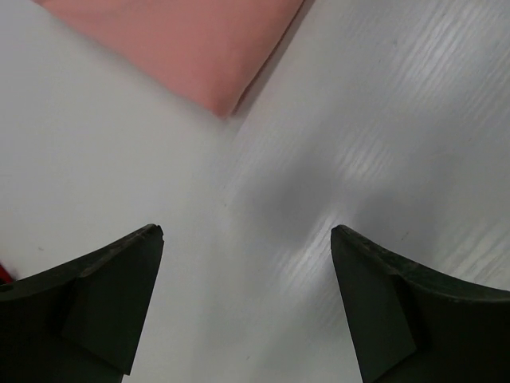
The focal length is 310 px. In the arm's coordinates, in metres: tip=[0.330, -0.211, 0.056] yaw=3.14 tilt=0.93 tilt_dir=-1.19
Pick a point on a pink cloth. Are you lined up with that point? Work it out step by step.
Pink cloth: pixel (205, 48)
Spot straight below the gripper: (277, 220)
Gap right in the picture ≈ -0.024 m
Gap up in the picture ≈ 0.092 m
Picture right, in the arm's axes = (cos(yaw), sin(yaw)) = (cos(3.14), sin(3.14)) = (-1.000, 0.002)
Picture up, in the arm's axes = (-sin(yaw), cos(yaw)) = (-0.002, -1.000)
Move = gap right × picture right + gap up × picture up = -0.024 × (-1.000, 0.002) + 0.092 × (-0.002, -1.000) = (0.024, -0.092) m
New position = tip + move = (0.330, -0.211) + (0.024, -0.092) = (0.354, -0.303) m
Length of the move = √(0.024² + (-0.092)²) = 0.095 m
Lined up (within 0.02 m)? 0.095 ≥ 0.02, so no
